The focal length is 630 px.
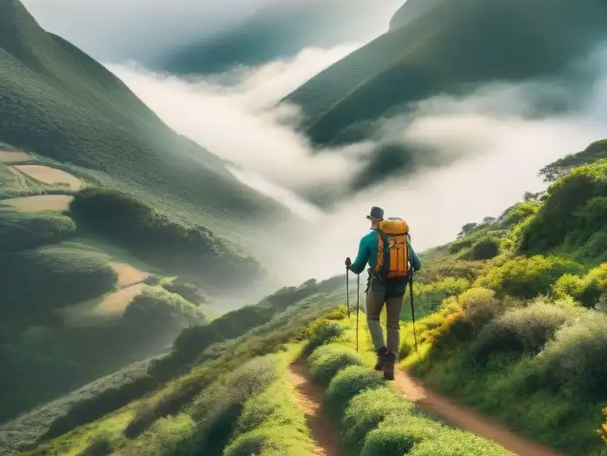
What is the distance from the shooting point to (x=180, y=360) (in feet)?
221

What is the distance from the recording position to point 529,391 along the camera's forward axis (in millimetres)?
11532

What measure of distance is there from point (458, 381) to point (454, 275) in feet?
38.7

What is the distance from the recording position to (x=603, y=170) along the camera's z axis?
25017 millimetres

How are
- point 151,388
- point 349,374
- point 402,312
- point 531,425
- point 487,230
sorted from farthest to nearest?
1. point 151,388
2. point 487,230
3. point 402,312
4. point 349,374
5. point 531,425

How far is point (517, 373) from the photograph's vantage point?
12078 mm

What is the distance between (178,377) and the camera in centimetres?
5472

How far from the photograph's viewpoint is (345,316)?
25.3 metres

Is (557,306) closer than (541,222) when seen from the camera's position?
Yes

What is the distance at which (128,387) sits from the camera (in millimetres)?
66581

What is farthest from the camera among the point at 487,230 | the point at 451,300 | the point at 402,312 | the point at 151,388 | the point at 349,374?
the point at 151,388

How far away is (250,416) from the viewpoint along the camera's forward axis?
14196 millimetres

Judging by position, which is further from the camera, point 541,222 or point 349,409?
point 541,222

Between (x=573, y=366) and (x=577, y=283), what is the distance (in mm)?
5190

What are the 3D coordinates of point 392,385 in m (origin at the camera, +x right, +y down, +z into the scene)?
(1.90, 3.36, 13.47)

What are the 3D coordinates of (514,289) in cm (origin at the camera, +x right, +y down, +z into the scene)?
(579, 169, 1705)

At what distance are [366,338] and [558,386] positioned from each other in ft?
30.3

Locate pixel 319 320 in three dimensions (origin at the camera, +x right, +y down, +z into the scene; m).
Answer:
(0.66, 3.81, 25.91)

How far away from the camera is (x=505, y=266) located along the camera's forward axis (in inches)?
736

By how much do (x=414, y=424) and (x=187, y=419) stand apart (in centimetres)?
1053

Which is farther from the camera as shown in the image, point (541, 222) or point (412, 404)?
point (541, 222)

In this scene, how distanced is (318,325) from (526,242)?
356 inches

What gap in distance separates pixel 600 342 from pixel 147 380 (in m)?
58.9
